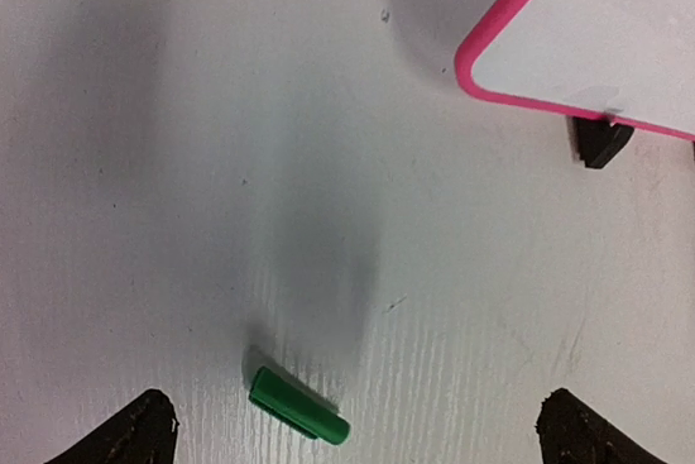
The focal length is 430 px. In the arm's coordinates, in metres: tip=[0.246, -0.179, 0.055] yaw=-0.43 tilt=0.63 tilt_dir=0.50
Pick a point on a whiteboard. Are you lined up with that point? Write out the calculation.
Whiteboard: at (637, 22)
Where the gripper would land, going straight down: (293, 345)
Offset right in the picture ~ 0.097 m
Offset up in the picture ~ 0.115 m
Picture right, in the arm's axes = (cos(yaw), sin(yaw)) = (cos(-0.43), sin(-0.43)) = (0.909, -0.417)
Picture up, in the arm's axes = (-sin(yaw), cos(yaw)) = (0.417, 0.909)
Move = offset right * picture right + offset up * picture up = 0.097 * (0.909, -0.417) + 0.115 * (0.417, 0.909) = (0.136, 0.064) m
Goal = tip + move = (0.246, -0.179) + (0.136, 0.064) = (0.382, -0.115) m
Length of the move = sqrt(0.136**2 + 0.064**2) = 0.150 m
Lined up (within 0.02 m)? 0.150 >= 0.02, so no
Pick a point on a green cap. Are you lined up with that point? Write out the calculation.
Green cap: at (277, 396)
Where the gripper would land, going straight down: (293, 345)
Offset right in the picture ~ -0.009 m
Offset up in the picture ~ -0.016 m
Picture right, in the arm's axes = (cos(yaw), sin(yaw)) = (cos(-0.43), sin(-0.43)) = (0.909, -0.417)
Picture up, in the arm's axes = (-sin(yaw), cos(yaw)) = (0.417, 0.909)
Move = offset right * picture right + offset up * picture up = -0.009 * (0.909, -0.417) + (-0.016) * (0.417, 0.909) = (-0.015, -0.011) m
Goal = tip + move = (0.246, -0.179) + (-0.015, -0.011) = (0.231, -0.190) m
Length of the move = sqrt((-0.015)**2 + (-0.011)**2) = 0.019 m
Lined up (within 0.02 m)? 0.019 < 0.02, so yes
